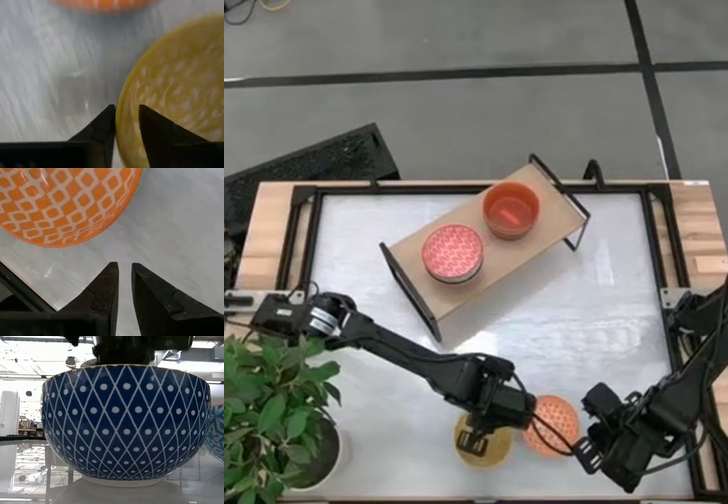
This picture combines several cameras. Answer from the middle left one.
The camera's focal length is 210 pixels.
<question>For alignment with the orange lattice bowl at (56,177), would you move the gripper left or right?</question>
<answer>left</answer>
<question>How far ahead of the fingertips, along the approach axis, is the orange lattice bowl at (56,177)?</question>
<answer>0.085 metres</answer>
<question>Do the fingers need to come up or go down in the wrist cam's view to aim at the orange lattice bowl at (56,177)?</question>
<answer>up</answer>
